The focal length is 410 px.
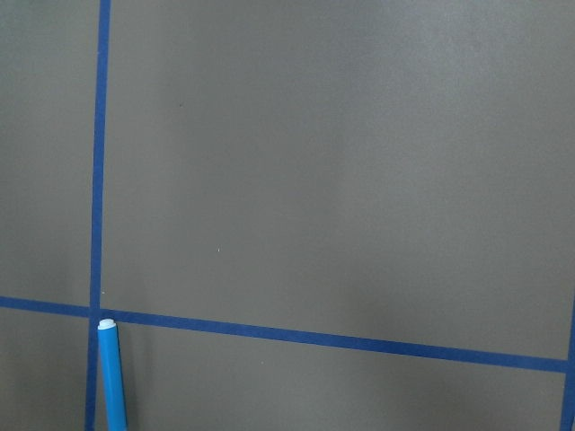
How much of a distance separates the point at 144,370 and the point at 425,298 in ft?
0.82

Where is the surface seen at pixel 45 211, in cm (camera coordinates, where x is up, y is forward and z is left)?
(0.2, 37.6, 22.0)

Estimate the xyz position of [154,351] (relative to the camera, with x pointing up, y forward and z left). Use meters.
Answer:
(-0.121, 0.364, 0.117)

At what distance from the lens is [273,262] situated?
34.5 centimetres

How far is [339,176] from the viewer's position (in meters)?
0.33

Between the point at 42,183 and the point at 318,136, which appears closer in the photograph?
the point at 318,136

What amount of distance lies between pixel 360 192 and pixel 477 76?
12.4 centimetres

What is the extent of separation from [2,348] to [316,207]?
0.32 m

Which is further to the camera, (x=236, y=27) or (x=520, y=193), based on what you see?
(x=236, y=27)

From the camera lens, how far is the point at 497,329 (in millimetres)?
319

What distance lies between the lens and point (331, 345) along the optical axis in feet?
1.11

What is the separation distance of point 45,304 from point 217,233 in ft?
0.59

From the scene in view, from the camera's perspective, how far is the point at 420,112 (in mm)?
322

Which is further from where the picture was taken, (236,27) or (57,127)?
(57,127)

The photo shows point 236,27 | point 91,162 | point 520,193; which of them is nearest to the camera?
point 520,193

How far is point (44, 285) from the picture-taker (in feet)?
1.24

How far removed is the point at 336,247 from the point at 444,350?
11.7 cm

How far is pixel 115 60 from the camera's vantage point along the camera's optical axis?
361 millimetres

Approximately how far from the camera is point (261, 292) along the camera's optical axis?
0.35 m

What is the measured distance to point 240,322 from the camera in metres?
0.35

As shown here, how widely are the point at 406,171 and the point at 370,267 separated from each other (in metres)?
0.08

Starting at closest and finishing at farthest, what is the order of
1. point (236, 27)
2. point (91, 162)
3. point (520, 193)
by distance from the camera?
point (520, 193) → point (236, 27) → point (91, 162)

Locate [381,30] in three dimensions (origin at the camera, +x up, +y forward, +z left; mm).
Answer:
(144, 324, -73)
